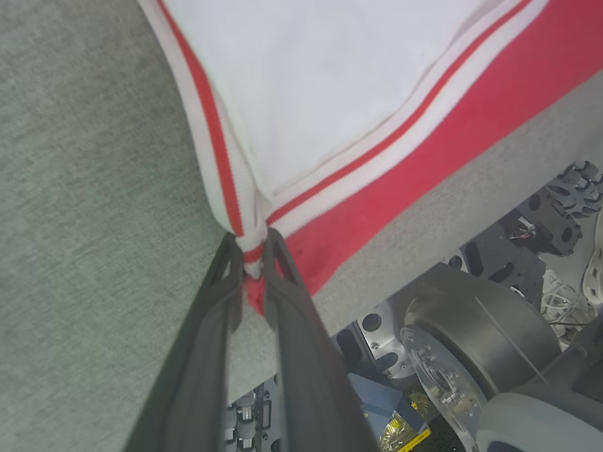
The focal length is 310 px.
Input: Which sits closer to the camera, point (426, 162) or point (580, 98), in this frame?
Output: Going with point (426, 162).
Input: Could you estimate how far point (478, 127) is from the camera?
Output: It's roughly 0.134 meters from the lens.
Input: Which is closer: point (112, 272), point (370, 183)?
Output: Going with point (112, 272).
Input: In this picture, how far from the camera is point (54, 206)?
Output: Roughly 0.085 meters from the viewpoint.
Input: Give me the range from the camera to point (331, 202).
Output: Estimated at 0.116 meters.
